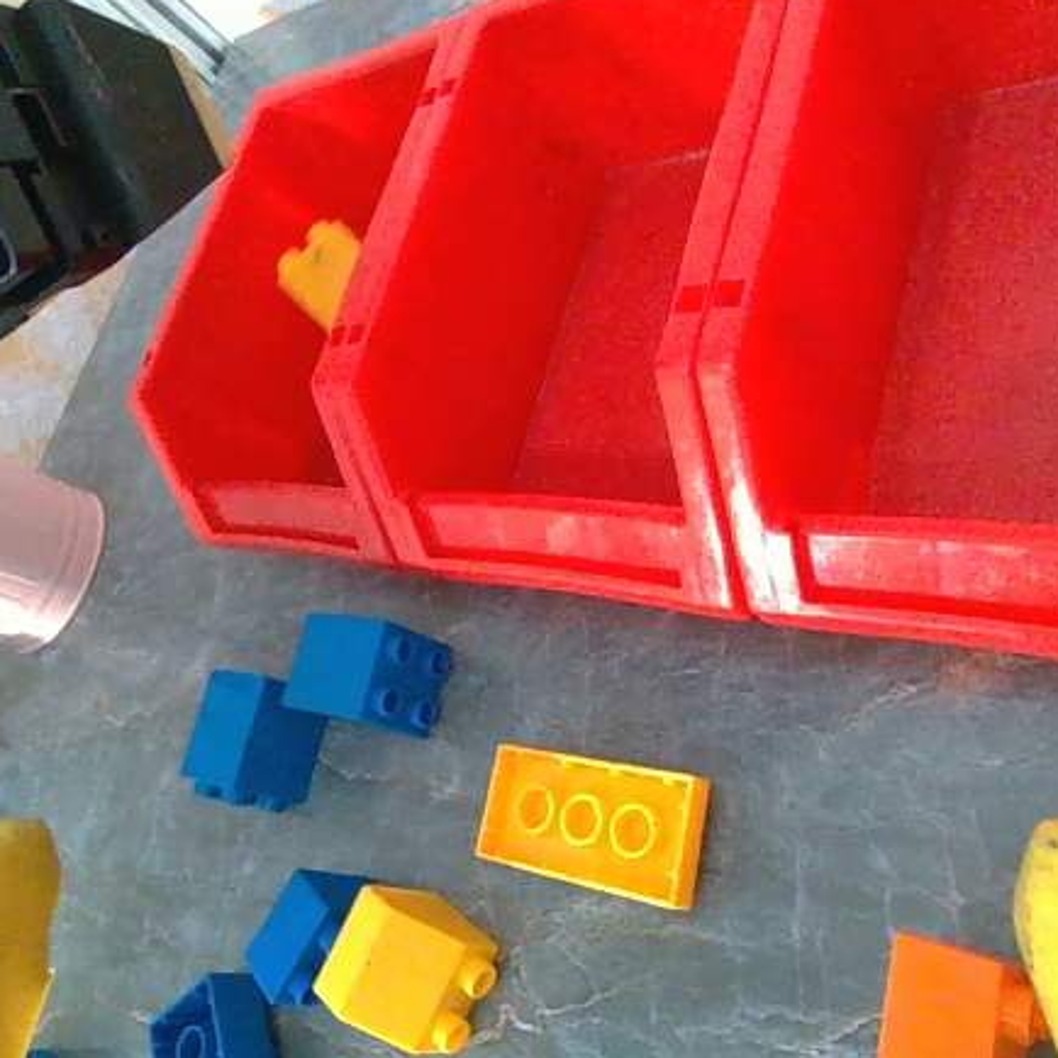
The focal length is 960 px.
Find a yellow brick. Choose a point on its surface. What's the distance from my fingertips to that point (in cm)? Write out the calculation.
Where the fingertips would meet: pixel (540, 867), depth ~ 9.3 cm
Yellow brick: pixel (405, 978), depth ~ 25.2 cm
Forward = object depth - fingertip depth = 25.2 - 9.3 = 15.9 cm
Right of the fingertips ~ -3.5 cm
Down from the fingertips ~ 9.0 cm
Total distance = sqrt(forward**2 + right**2 + down**2) = sqrt(15.9**2 + (-3.5)**2 + 9.0**2) = 18.6 cm
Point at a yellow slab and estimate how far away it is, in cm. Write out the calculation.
Position in the image: (610, 827)
Edge pixels: (582, 883), (606, 763)
Size in the image = sqrt((606 - 582)**2 + (883 - 763)**2) = 122 px
Real size ~ 3.1 cm
Distance = focal length * real size / size in the image = 960 * 3.1 / 122 = 24.4 cm
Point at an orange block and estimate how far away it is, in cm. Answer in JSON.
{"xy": [961, 1015], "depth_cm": 17.0}
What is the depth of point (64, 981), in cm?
37.5
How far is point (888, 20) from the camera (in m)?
0.24
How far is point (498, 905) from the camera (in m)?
0.27
